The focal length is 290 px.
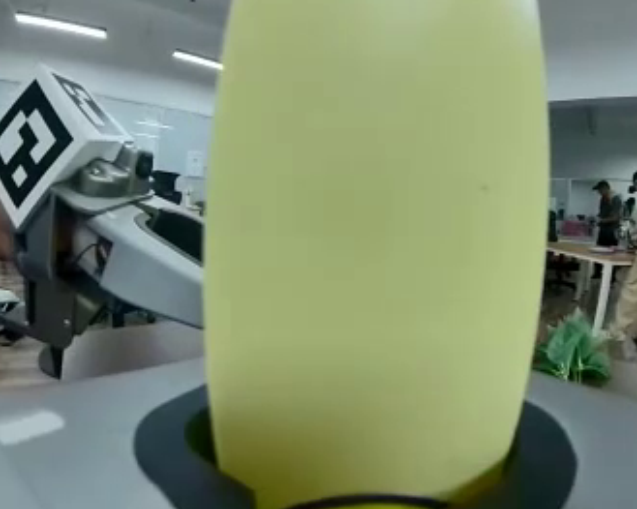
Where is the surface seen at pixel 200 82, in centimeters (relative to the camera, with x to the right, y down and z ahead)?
(-214.4, -288.8, 441.3)

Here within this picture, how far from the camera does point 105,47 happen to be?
132.12 inches

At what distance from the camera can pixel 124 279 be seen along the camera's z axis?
15.1 centimetres

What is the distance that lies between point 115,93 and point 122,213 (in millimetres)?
5285

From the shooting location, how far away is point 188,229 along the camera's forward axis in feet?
0.671

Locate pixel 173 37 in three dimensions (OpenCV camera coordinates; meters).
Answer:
(-2.399, -3.239, 3.620)

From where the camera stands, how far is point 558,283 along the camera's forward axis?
3.259 m

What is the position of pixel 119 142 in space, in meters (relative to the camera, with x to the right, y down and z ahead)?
(-0.134, -0.068, 0.168)

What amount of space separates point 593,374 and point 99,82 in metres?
5.728

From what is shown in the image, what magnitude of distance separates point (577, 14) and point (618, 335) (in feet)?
9.726

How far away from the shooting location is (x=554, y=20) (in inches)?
64.79

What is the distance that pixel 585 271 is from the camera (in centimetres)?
277.1

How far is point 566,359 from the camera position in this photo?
39.9 centimetres

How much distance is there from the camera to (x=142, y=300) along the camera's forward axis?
0.496 ft

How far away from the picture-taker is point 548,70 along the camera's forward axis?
1.841 metres

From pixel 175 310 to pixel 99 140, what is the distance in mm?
117
